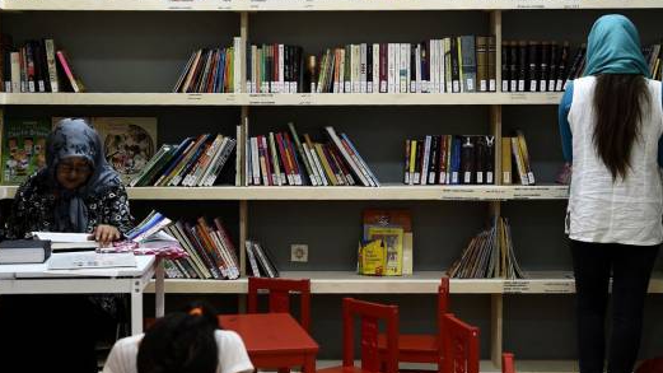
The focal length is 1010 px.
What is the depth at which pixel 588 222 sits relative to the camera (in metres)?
4.11

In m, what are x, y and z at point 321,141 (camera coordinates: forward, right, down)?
(5.00, -0.05, -0.22)

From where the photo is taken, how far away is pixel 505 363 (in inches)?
109

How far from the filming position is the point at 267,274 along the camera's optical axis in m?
4.85

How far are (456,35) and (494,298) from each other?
1.32 meters

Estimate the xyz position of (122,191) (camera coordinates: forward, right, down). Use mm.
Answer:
(4092, -839, 20)

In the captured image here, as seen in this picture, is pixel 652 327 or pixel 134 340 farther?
pixel 652 327

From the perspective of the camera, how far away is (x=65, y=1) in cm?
471

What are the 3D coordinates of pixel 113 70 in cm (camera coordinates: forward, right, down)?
(506, -108, -58)

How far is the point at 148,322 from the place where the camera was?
14.1ft

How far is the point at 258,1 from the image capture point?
15.4 feet

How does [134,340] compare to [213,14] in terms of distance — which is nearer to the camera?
[134,340]

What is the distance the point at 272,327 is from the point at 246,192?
4.22ft

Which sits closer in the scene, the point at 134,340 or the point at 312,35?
the point at 134,340

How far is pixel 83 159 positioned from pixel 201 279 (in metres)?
1.09

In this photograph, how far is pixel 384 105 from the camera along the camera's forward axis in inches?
186

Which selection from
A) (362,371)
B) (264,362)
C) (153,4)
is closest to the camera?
(264,362)

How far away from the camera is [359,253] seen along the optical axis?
4.94 meters

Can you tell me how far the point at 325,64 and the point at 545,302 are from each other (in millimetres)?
1619

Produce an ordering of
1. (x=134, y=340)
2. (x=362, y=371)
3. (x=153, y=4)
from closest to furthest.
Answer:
(x=134, y=340)
(x=362, y=371)
(x=153, y=4)

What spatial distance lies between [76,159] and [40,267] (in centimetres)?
70

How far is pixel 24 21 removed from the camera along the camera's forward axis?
16.5 ft

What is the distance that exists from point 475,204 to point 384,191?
0.58 meters
